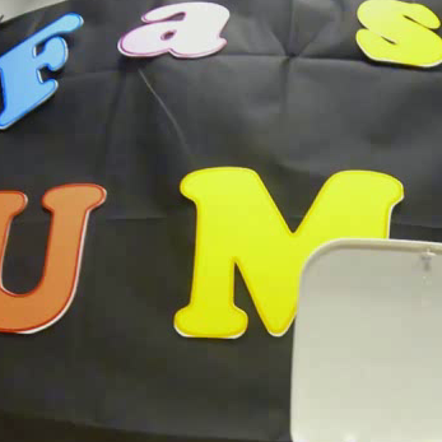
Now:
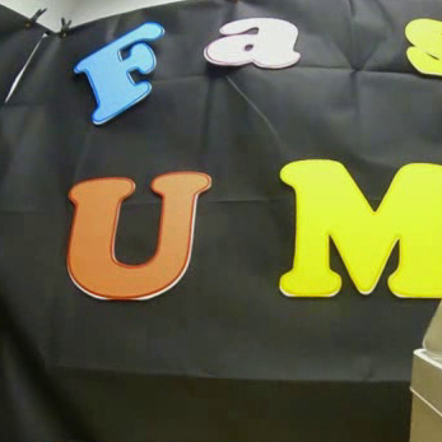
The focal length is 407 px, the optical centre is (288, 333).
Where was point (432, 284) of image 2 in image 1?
hidden
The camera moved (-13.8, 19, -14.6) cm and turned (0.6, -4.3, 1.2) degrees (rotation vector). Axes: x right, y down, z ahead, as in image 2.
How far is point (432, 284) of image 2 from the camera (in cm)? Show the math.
Match in image 1: hidden, so can't triangulate
Depth ≈ 72.6 cm
